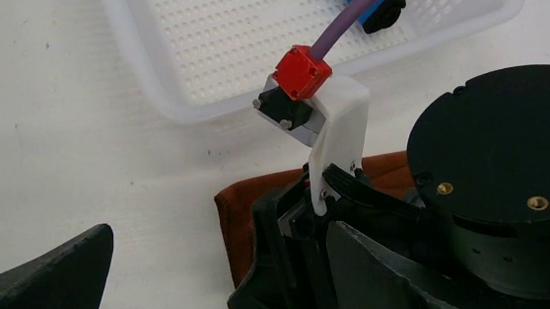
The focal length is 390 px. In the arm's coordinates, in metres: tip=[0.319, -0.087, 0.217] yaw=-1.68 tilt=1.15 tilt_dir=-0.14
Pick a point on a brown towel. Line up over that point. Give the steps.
Brown towel: pixel (387, 171)
Going straight down, the gripper lands at: (211, 262)
Error right in the image ≈ 0.173 m
Error up in the image ≈ 0.088 m
Image right, in the arm's axes = (cos(yaw), sin(yaw)) = (cos(-1.68), sin(-1.68)) = (-0.109, -0.994)
Image up, in the arm's axes = (-sin(yaw), cos(yaw)) = (0.994, -0.109)
Move = error right · image right + error up · image up = 0.173 · (-0.109, -0.994) + 0.088 · (0.994, -0.109) = (0.069, -0.182) m
Target = tip + move = (0.319, -0.087) + (0.069, -0.182) = (0.388, -0.269) m
Length of the move = √(0.069² + (-0.182)²) = 0.195 m
Already lined up (within 0.02 m)? 0.195 ≥ 0.02, so no
